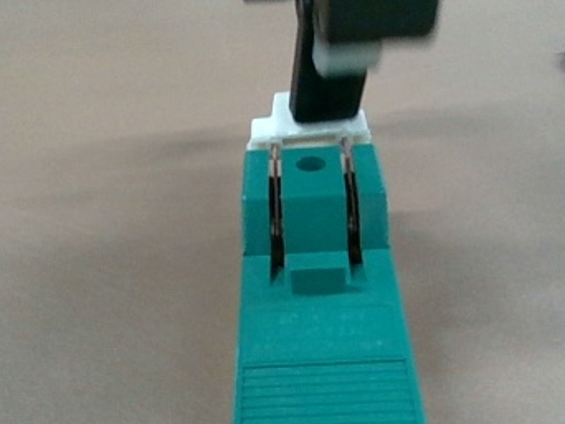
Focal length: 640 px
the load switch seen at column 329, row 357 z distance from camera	153 mm.
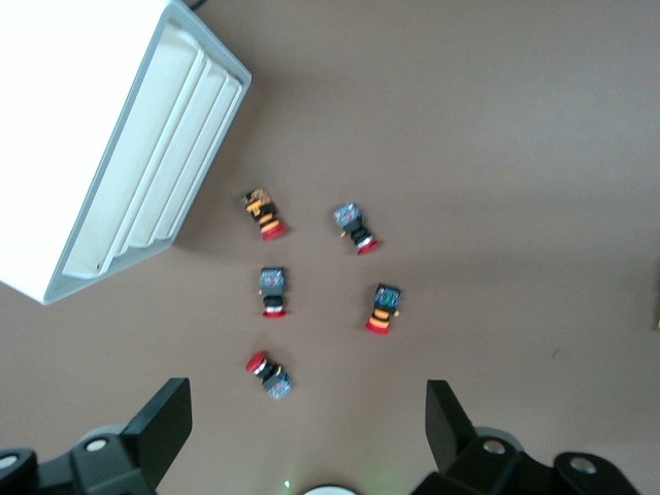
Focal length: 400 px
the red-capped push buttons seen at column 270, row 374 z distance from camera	660 mm.
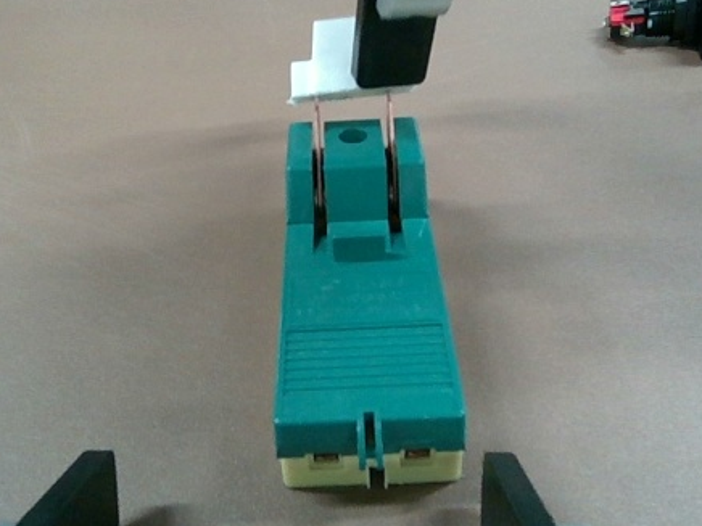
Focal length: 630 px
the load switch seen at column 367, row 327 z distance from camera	157 mm.
